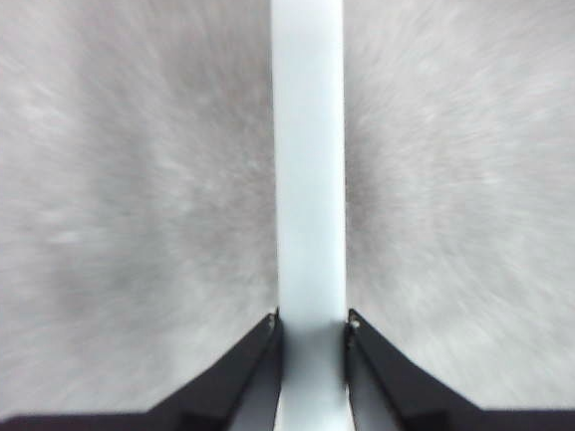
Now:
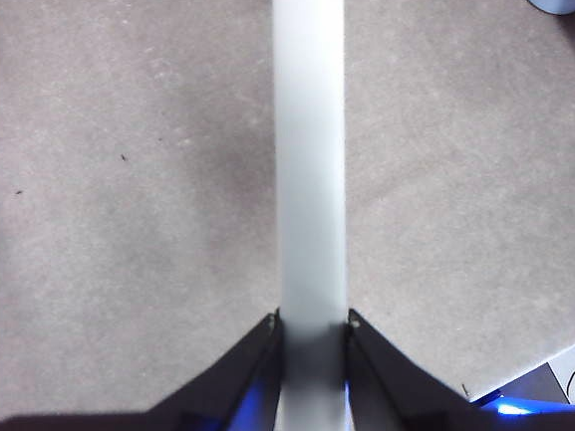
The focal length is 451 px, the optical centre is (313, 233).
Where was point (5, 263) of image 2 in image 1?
out of view
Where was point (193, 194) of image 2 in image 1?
[75, 330]
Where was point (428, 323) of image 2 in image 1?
out of view
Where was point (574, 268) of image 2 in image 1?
out of view
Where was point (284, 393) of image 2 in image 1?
moved
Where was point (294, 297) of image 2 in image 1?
moved
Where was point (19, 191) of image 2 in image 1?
out of view
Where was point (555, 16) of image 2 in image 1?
out of view
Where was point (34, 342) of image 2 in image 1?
out of view
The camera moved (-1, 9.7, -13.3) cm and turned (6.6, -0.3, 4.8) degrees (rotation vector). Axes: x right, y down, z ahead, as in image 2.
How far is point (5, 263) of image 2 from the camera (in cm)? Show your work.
Same point in image 1: out of view, so can't triangulate
Depth ≈ 30.2 cm
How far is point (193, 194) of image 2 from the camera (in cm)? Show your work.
Same point in image 1: (75, 330)
Lens distortion: small
Corrected for the turn = (75, 330) rotated by (-6.6, 0.3, -4.8) degrees = (81, 406)
Shift in y = 406 - 194 = 212 px
Pixels from centre = 406 - 233 = 173 px
Depth = (focal length × move down - pixels from centre × move ahead) / shift = (451 × 9.7 - 173 × (-13.3)) / 212 = (4374.7 - (-2300.9)) / 212 = 6675.6 / 212 = 31.5 cm
